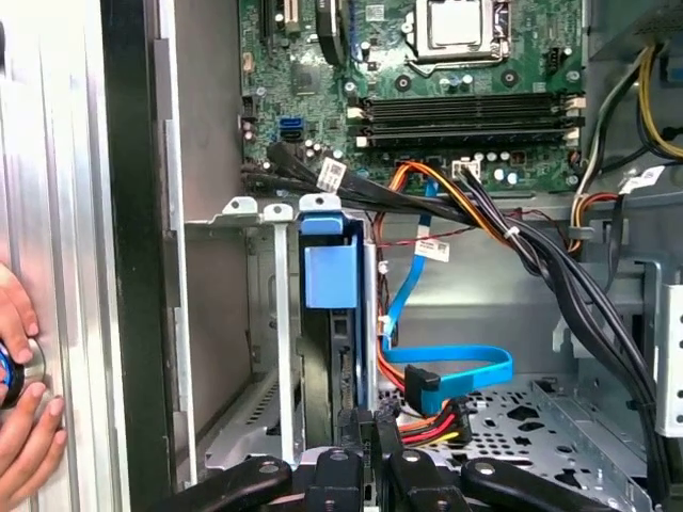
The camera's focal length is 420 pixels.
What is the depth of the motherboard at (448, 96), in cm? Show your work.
True span: about 23.6 cm
Edge pixels: (242, 96), (582, 96)
Apparent span = 582 - 242 = 340 px
Distance from the camera = focal length * true span / apparent span = 420 * 23.6 / 340 = 29.2 cm
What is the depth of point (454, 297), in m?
0.331
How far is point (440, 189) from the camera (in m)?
0.272
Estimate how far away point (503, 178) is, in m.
0.300
